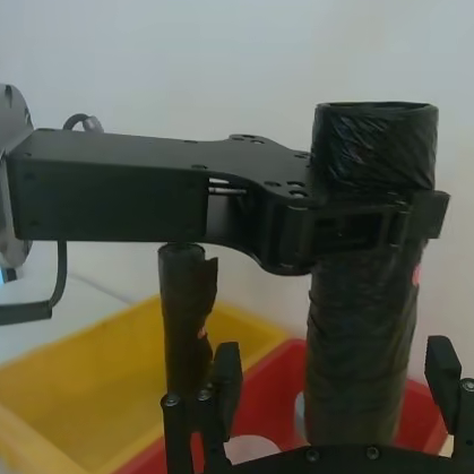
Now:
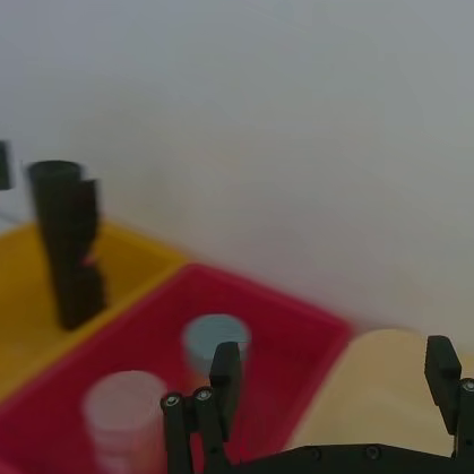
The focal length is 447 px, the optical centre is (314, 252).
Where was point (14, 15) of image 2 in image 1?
[154, 130]
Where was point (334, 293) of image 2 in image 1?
hidden
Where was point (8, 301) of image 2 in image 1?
[130, 372]
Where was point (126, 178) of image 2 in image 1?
[235, 260]
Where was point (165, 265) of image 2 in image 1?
[270, 339]
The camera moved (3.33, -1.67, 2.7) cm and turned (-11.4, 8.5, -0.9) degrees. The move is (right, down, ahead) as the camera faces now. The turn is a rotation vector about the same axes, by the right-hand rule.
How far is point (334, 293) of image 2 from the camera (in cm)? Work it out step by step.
Same point in image 1: hidden, so can't triangulate
Depth by eye ≈ 44.1 cm
